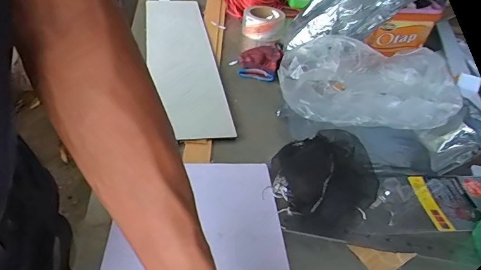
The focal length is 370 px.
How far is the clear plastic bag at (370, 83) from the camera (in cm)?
60.0
